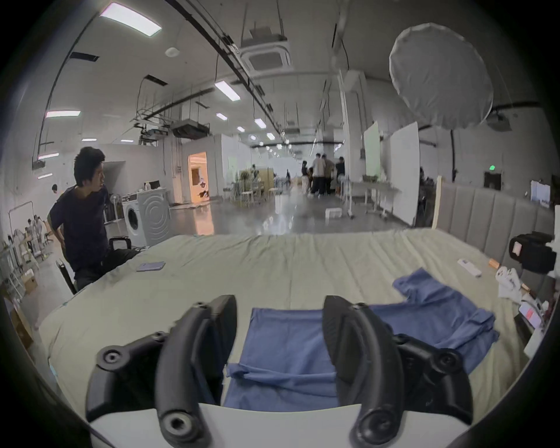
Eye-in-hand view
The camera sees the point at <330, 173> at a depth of 627 cm.
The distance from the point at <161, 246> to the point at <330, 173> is 645 cm.
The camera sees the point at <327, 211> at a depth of 327 cm.
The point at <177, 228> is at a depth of 333 cm.
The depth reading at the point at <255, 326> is 36 cm.
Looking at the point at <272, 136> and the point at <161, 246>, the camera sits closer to the point at <161, 246>.
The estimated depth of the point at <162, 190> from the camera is 215 cm.
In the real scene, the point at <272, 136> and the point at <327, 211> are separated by 571 cm, point to point.
